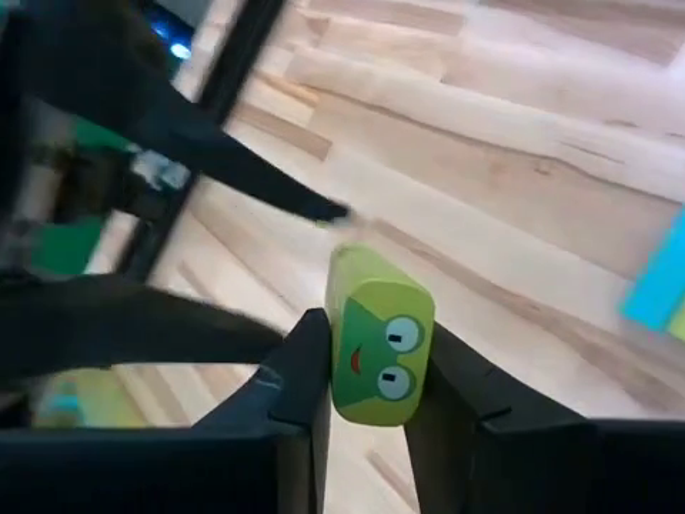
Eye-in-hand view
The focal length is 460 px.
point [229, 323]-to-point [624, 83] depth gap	19.9 cm
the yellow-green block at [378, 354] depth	8.0 cm
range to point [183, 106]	10.6 cm
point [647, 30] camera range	32.2 cm
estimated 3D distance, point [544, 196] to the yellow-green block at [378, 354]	30.3 cm
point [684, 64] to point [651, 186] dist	8.3 cm
